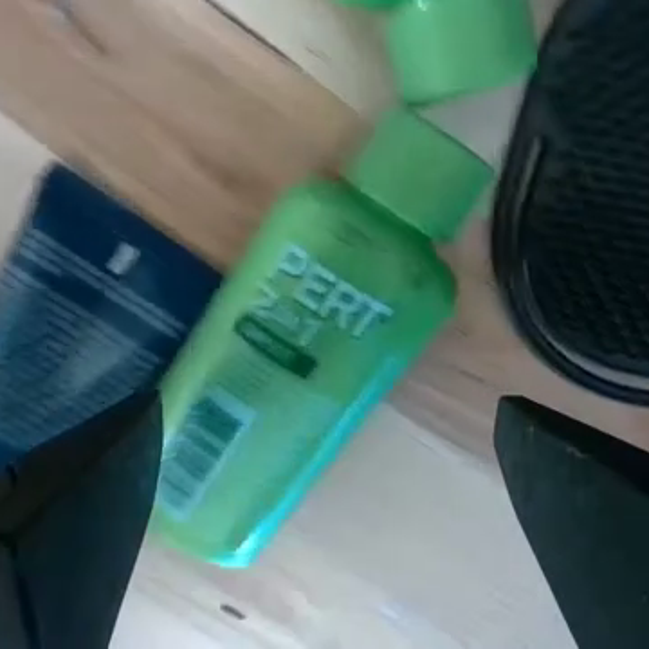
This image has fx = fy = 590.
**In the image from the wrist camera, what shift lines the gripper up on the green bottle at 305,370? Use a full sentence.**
To face the green bottle at 305,370 head-on, the hand should translate 6 mm left and 10 mm up.

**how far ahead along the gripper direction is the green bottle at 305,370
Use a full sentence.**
Along where the gripper points, the separation between its tips and the green bottle at 305,370 is 5 mm.

